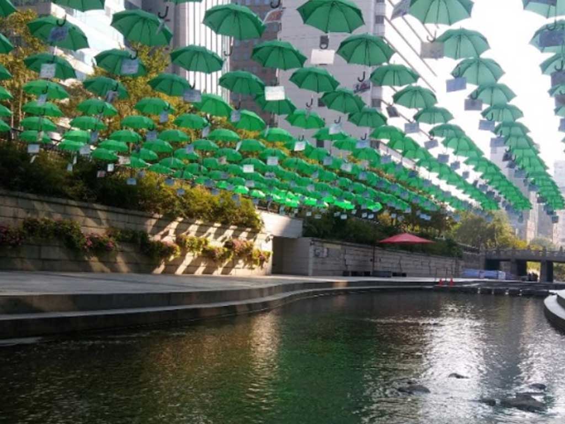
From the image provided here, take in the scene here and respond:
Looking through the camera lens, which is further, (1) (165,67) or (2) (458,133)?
(1) (165,67)

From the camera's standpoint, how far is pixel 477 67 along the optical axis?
12.4 metres

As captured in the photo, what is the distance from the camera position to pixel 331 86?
13781 mm

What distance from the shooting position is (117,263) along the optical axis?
20.2 metres

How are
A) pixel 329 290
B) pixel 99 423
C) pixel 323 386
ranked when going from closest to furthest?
pixel 99 423
pixel 323 386
pixel 329 290

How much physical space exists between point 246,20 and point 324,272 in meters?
27.7

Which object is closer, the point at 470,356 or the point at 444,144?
the point at 470,356

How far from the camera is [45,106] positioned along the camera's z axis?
1861 cm

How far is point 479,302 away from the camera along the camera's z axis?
84.5 feet

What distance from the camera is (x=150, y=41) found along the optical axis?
12258 millimetres

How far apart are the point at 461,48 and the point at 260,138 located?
11307 millimetres

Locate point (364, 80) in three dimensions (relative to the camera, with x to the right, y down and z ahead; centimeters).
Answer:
(205, -329, 1445)

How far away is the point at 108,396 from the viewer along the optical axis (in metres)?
5.65

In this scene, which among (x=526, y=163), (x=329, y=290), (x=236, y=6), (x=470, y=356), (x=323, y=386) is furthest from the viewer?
(x=329, y=290)

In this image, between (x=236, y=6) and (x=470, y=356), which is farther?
(x=236, y=6)

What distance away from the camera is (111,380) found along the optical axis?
6.33 meters

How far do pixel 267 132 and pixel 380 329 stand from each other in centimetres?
927

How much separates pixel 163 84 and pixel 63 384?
10.6 metres

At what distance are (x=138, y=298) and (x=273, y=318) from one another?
12.6ft

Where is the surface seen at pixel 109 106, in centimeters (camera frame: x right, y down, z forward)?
(-542, -330, 1814)

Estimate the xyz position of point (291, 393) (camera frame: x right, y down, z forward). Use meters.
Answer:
(0.10, 1.93, 6.16)

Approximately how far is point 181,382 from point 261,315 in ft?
27.1

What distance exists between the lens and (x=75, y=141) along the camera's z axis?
2106 centimetres
